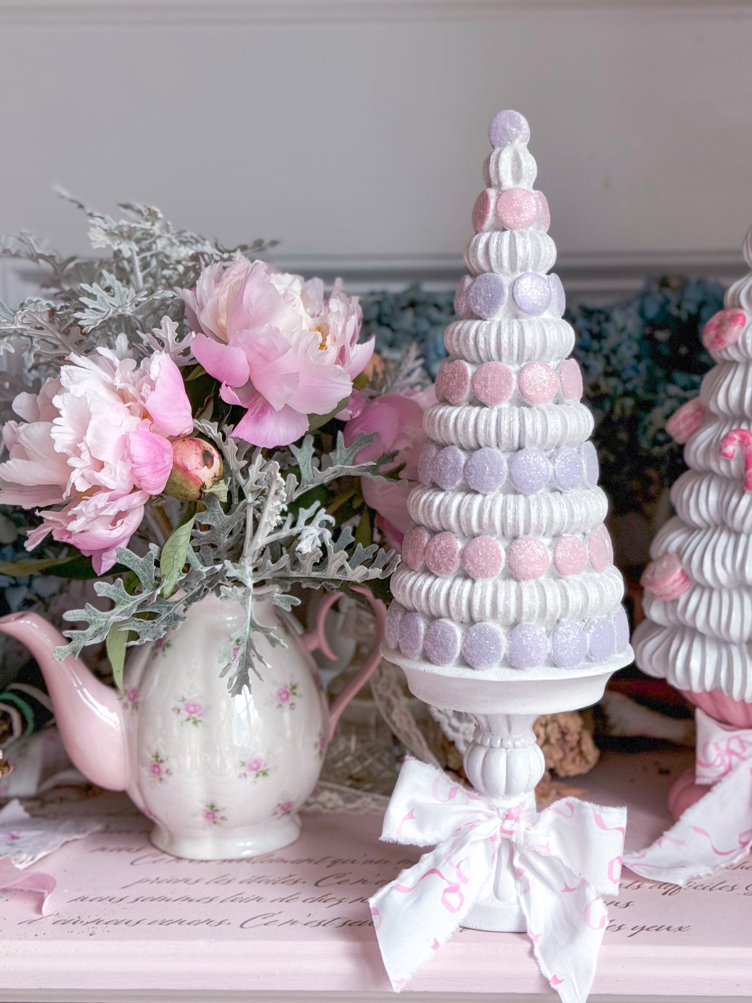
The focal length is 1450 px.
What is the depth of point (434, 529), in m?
0.75
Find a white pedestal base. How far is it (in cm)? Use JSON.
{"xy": [508, 751], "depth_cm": 77.1}
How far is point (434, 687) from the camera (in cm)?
74.8
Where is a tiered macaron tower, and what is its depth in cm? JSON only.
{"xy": [508, 503], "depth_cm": 73.1}
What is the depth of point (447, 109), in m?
1.02
